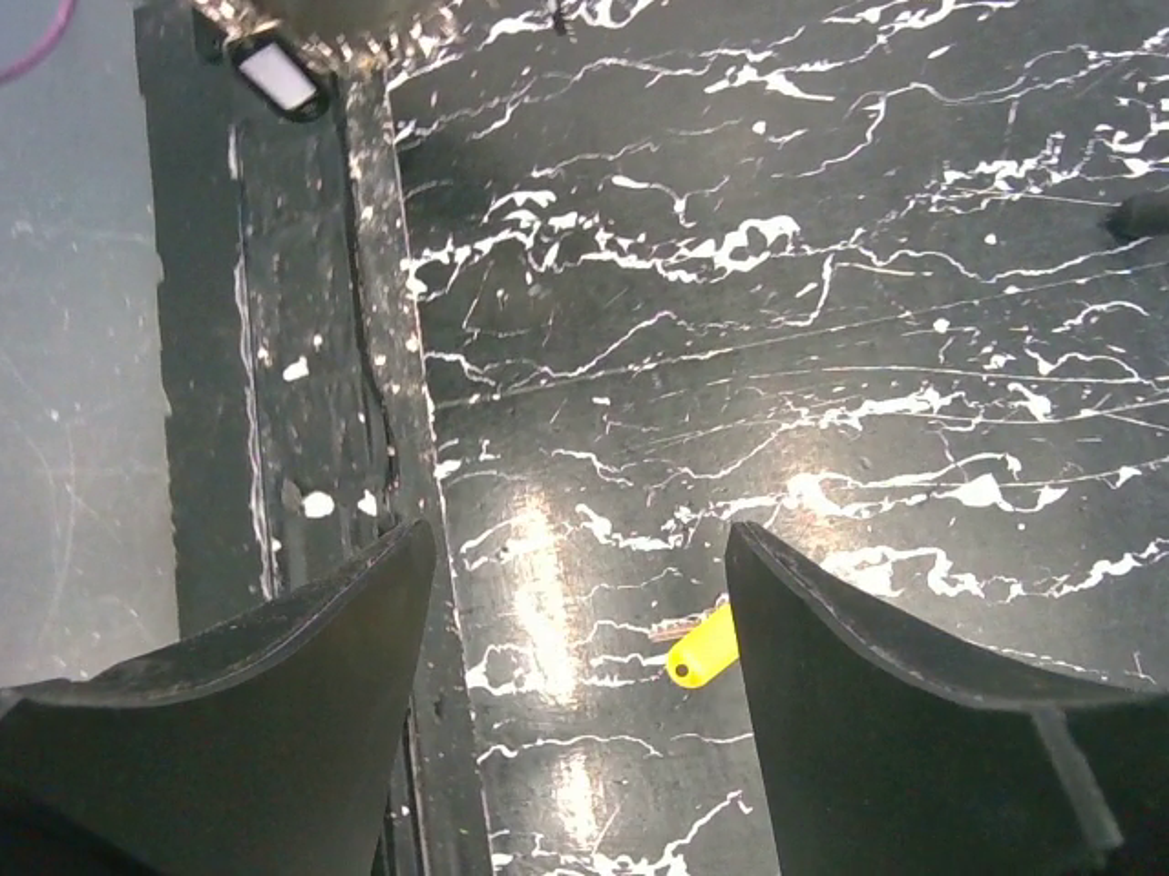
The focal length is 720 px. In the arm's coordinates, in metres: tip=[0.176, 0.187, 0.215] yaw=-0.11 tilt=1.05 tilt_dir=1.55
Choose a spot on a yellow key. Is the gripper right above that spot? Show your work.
Yellow key: pixel (707, 648)
Going straight down, the gripper lands at: (647, 561)
Error right in the picture ≈ 0.028 m
Error up in the picture ≈ -0.040 m
Picture right, in the arm's axes = (cos(yaw), sin(yaw)) = (cos(-0.11), sin(-0.11)) = (0.994, -0.110)
Picture up, in the arm's axes = (-sin(yaw), cos(yaw)) = (0.110, 0.994)
Move = error right * picture right + error up * picture up = 0.028 * (0.994, -0.110) + (-0.040) * (0.110, 0.994) = (0.023, -0.043) m
New position = tip + move = (0.176, 0.187) + (0.023, -0.043) = (0.199, 0.144) m
Distance to move = sqrt(0.023^2 + (-0.043)^2) = 0.049 m
Lined up (within 0.02 m)? 0.049 >= 0.02, so no
